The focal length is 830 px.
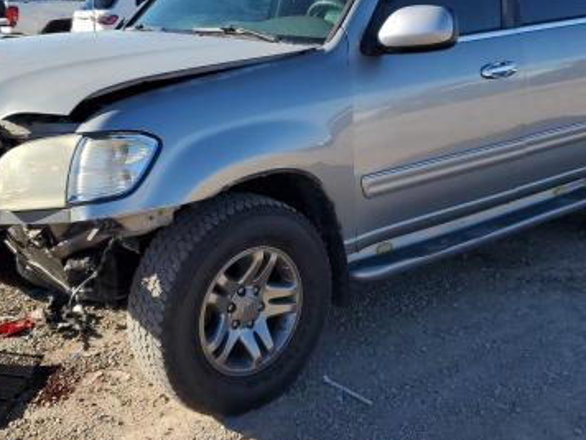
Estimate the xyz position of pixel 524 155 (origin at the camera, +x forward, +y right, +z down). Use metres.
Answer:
(4.43, 1.23, -0.34)

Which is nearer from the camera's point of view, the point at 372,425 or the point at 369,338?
the point at 372,425

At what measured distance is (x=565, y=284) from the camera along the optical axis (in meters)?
4.76

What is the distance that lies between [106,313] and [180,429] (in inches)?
44.7

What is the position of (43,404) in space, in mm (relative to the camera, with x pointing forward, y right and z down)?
(3451, -1030, 760)

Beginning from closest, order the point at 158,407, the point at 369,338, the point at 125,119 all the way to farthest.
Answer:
1. the point at 125,119
2. the point at 158,407
3. the point at 369,338

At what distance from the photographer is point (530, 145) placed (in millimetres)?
4448

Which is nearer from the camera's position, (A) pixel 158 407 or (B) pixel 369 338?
(A) pixel 158 407

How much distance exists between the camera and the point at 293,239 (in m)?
3.33

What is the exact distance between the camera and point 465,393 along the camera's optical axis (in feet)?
11.7

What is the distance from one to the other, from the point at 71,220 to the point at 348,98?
1289mm

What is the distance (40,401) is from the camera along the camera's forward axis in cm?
348

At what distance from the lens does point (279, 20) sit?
389cm

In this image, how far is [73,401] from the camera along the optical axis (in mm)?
3471

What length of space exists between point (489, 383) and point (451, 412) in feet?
1.07

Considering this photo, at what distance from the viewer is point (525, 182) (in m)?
4.54

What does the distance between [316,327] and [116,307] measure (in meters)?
0.84

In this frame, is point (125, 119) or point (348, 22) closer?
point (125, 119)

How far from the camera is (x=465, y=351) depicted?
12.9ft

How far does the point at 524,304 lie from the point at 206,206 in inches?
83.1

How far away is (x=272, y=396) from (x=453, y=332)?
1.13 meters

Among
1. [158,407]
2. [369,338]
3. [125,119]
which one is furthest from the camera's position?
[369,338]

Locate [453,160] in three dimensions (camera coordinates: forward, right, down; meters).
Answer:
(4.00, 0.77, -0.29)
